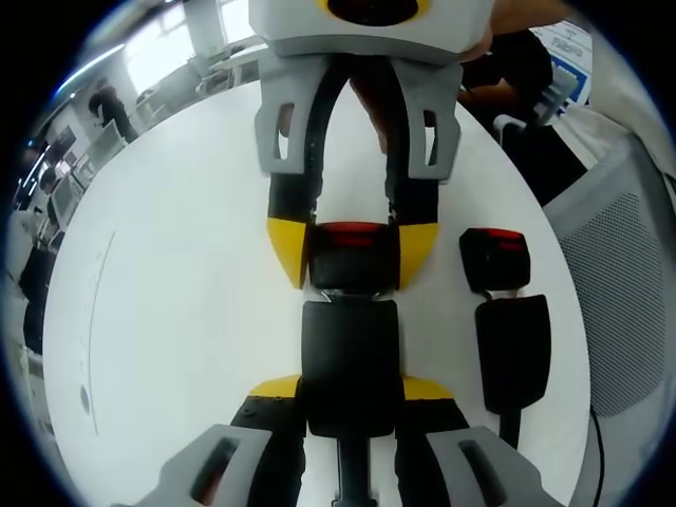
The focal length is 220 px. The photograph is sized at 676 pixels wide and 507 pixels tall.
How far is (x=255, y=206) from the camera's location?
184mm

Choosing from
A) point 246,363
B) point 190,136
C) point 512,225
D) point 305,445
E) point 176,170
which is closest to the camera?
point 305,445

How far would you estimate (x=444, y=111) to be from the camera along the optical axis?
7.7 cm

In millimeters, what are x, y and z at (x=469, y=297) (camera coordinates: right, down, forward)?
(91, 21, 147)

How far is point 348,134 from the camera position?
0.753 ft

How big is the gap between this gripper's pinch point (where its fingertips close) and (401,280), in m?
0.061

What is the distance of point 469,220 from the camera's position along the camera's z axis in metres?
0.176

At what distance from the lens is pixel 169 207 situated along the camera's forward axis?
0.634ft

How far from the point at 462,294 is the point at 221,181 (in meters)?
0.254

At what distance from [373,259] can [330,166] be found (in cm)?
12.8

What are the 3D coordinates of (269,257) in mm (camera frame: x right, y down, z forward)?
(-58, -9, 162)

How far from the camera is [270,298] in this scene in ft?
0.489

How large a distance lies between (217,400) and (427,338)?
0.152m

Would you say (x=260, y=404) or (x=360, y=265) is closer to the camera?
(x=260, y=404)

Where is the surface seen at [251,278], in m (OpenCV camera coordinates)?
(-0.070, 0.007, 0.156)

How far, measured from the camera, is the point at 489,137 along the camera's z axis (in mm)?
247

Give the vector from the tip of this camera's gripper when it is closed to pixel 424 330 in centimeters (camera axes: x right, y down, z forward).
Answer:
(4.8, -1.8, 2.3)

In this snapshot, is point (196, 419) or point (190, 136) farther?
point (190, 136)

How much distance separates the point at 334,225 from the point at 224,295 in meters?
0.098

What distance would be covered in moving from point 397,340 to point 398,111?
10.8 centimetres

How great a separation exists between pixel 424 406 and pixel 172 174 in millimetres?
361

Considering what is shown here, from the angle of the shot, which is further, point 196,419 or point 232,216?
point 232,216

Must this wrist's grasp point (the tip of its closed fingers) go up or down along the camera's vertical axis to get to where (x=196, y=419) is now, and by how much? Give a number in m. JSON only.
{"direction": "down", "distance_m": 0.052}

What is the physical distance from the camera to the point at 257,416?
6.5 centimetres

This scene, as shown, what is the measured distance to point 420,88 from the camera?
0.071 metres

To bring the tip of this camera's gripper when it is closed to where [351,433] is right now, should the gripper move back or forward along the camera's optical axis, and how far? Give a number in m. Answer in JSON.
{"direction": "back", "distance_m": 0.032}

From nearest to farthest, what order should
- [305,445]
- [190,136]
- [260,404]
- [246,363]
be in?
[260,404] < [305,445] < [246,363] < [190,136]
